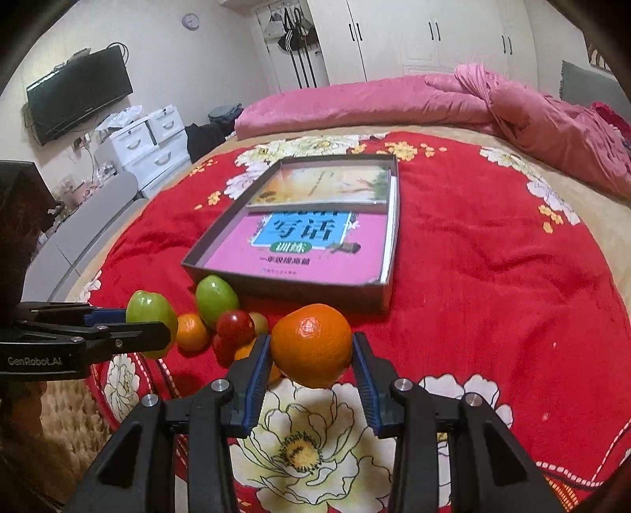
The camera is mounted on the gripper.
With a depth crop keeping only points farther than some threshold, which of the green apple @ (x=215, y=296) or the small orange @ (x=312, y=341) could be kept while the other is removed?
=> the green apple
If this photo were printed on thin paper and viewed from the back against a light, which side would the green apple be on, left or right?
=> right
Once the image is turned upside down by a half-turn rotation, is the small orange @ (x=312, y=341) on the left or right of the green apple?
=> left
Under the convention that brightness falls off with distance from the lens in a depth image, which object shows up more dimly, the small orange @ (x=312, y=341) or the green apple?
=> the green apple
